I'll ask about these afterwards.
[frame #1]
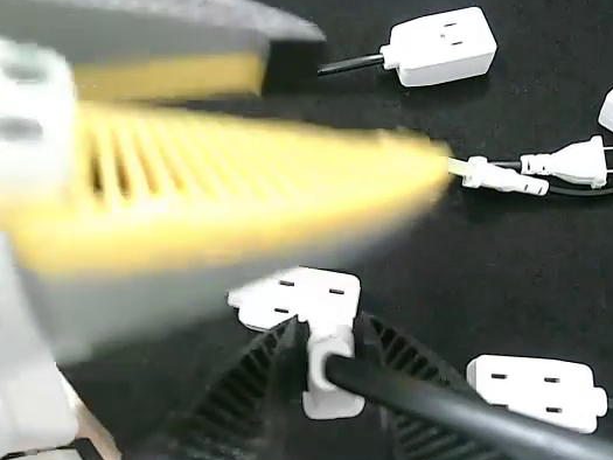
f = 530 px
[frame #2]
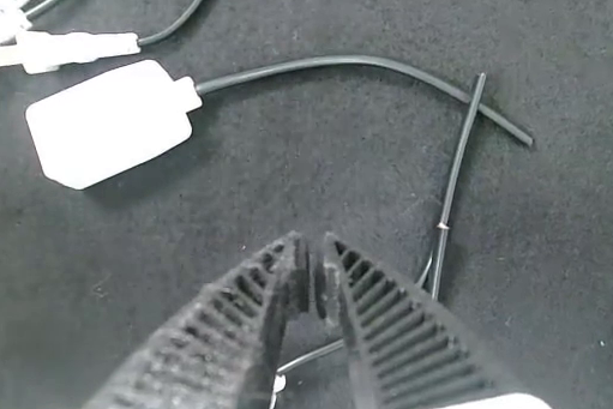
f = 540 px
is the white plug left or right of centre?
left
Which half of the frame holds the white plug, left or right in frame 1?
right
